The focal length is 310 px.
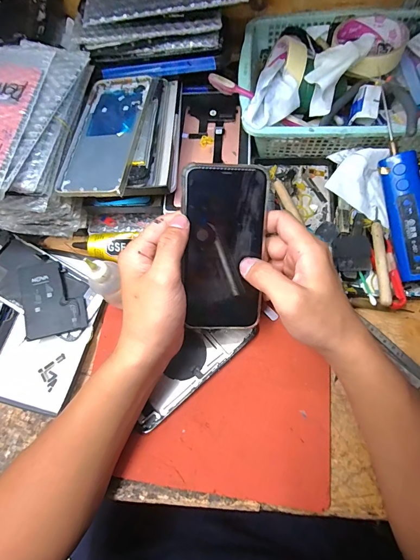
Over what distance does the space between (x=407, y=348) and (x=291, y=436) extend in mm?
153

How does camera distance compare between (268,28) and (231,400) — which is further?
(268,28)

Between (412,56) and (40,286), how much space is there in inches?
20.91

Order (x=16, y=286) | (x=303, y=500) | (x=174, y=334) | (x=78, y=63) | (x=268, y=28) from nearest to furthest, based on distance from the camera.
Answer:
(x=174, y=334) < (x=303, y=500) < (x=78, y=63) < (x=16, y=286) < (x=268, y=28)

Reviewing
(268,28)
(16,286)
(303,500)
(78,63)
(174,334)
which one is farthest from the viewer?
(268,28)

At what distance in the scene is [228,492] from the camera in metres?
0.300

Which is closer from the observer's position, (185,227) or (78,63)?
(185,227)

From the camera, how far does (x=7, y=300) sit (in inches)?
14.69

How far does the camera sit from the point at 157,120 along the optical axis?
14.31 inches

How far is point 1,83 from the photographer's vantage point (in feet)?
1.022

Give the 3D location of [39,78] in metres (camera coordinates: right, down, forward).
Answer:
(-0.171, -0.201, 0.315)

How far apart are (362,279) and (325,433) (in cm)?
16.8

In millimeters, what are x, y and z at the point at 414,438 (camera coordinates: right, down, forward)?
(155, 120, 239)

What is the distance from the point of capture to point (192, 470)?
0.307 m

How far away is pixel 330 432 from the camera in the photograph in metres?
0.310

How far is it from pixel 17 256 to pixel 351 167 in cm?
41.7

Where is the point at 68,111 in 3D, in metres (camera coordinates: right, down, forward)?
(-0.153, -0.181, 0.339)

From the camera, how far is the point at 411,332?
0.336 meters

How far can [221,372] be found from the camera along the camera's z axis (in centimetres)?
33.8

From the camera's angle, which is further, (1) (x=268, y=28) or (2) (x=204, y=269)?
(1) (x=268, y=28)

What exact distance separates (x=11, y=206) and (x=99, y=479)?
0.276 m

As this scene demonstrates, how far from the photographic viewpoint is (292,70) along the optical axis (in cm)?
35.0

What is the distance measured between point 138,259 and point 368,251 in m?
0.254
